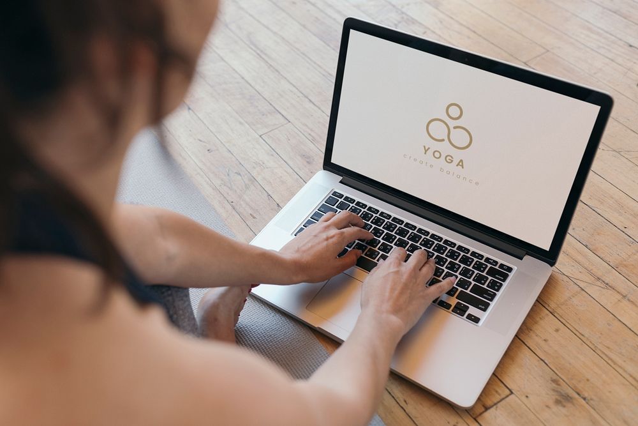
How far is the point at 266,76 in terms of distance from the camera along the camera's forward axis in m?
1.53

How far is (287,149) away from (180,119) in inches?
11.1

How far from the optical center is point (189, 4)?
42 cm

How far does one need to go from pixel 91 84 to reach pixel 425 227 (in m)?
0.78

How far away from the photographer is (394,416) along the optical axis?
856 mm

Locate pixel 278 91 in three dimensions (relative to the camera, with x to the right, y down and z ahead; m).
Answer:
(-0.10, -0.29, 1.49)

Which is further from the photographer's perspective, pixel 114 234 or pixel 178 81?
pixel 114 234

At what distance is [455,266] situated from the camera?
100 cm

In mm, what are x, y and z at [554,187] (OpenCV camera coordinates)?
(353, -38, 924)

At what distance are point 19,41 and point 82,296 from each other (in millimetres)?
177

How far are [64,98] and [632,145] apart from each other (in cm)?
121

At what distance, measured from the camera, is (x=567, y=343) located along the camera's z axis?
918 millimetres

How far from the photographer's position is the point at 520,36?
1.64 metres

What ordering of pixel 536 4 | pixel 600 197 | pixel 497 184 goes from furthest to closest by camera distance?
pixel 536 4
pixel 600 197
pixel 497 184

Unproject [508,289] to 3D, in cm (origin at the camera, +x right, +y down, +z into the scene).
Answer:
(30, 12, 97)

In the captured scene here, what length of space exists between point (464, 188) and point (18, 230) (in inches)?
29.8

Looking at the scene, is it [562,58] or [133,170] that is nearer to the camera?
[133,170]

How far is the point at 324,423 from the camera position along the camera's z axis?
59cm

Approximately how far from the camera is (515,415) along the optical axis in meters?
0.84

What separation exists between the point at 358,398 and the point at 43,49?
0.50m

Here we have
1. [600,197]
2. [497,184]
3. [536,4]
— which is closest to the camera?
[497,184]

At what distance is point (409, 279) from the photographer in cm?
92

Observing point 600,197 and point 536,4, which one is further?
point 536,4
